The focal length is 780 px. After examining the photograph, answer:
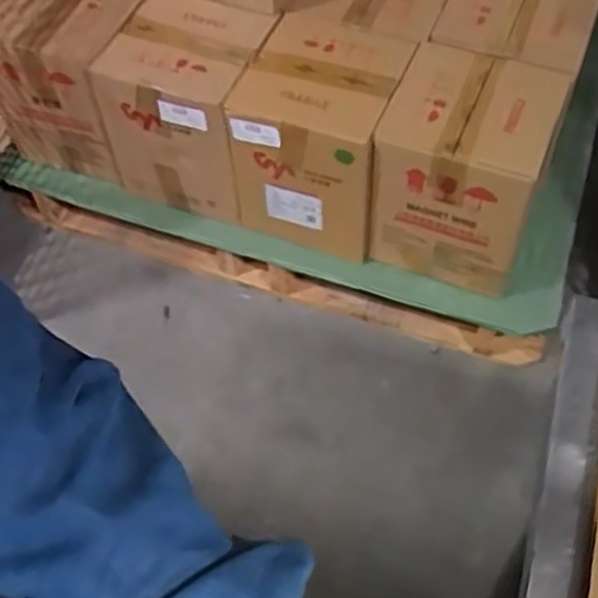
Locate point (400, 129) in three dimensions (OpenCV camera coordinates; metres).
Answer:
(0.140, -0.232, 1.065)

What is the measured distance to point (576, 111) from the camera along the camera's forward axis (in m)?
1.418

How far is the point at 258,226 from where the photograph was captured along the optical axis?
4.133ft

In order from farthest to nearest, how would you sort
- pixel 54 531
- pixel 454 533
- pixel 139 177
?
pixel 139 177, pixel 454 533, pixel 54 531

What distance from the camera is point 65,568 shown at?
0.339 metres

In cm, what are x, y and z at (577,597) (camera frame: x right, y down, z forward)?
(15.1, 16.1, 42.2)

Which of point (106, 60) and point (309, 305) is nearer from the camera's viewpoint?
point (106, 60)

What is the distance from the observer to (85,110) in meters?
1.222

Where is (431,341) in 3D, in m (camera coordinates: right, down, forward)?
(0.216, 0.069, 1.270)

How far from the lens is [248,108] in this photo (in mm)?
1083

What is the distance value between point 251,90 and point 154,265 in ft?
1.348

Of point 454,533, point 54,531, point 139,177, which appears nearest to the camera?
point 54,531

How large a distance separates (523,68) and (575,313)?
27.93 inches

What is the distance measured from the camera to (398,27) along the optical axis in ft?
3.831

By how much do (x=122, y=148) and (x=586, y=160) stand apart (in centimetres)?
81.7

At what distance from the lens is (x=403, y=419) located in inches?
47.68

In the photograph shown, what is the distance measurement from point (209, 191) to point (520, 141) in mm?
487

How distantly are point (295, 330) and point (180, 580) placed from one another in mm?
949

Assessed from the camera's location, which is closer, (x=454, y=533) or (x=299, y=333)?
(x=454, y=533)

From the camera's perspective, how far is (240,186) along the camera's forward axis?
3.955ft

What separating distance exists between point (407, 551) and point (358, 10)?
807mm

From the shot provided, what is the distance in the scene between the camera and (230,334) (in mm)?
1289

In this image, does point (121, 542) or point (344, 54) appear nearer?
point (121, 542)
